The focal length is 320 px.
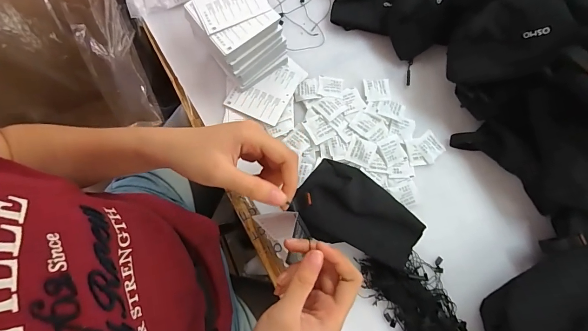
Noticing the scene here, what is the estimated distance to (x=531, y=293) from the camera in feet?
1.313

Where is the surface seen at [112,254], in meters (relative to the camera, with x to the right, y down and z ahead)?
(-0.147, 0.072, 0.258)

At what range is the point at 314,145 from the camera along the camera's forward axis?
18.68 inches

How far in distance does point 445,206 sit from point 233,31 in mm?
391

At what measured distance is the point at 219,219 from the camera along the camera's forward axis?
117.9cm

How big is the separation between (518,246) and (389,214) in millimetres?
211

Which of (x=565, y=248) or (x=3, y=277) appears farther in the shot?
(x=565, y=248)

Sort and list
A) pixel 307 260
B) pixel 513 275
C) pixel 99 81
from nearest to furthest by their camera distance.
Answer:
pixel 307 260
pixel 513 275
pixel 99 81

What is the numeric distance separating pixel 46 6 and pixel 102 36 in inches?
4.95

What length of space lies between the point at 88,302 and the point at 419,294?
15.03 inches

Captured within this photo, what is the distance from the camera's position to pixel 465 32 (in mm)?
416

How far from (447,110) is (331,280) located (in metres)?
0.354

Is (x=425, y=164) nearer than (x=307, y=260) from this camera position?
No

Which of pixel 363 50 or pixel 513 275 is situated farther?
pixel 363 50

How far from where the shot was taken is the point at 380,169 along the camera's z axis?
1.536 ft

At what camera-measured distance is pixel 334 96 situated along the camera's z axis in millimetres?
490

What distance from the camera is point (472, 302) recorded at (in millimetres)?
435

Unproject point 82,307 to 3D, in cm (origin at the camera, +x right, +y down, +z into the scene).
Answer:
(-13.9, 9.4, 21.1)

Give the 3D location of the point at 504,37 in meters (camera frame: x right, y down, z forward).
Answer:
(0.268, -0.162, 0.404)

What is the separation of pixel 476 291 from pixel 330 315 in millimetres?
288

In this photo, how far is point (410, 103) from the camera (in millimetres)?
505

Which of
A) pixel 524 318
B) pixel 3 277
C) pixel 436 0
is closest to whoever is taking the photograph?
pixel 3 277

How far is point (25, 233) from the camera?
204 mm
